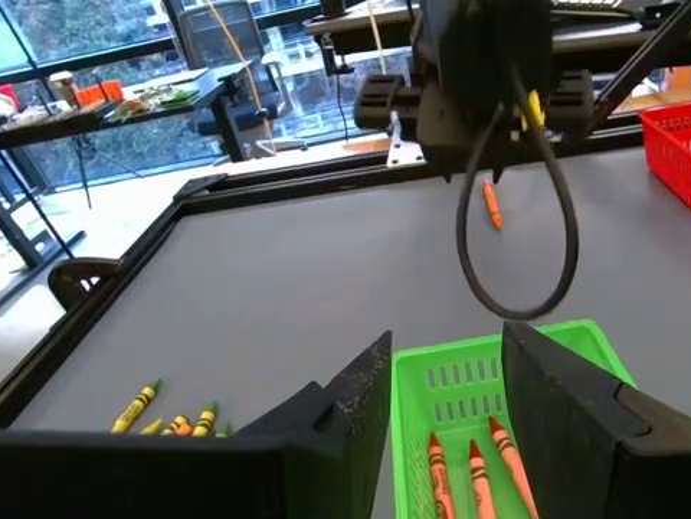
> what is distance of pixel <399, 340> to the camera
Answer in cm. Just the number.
34.5
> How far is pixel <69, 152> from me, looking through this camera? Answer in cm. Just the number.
348.2
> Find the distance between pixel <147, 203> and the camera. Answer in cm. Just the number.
318.9
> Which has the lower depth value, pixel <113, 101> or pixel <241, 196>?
pixel <241, 196>
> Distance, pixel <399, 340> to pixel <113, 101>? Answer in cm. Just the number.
206.6
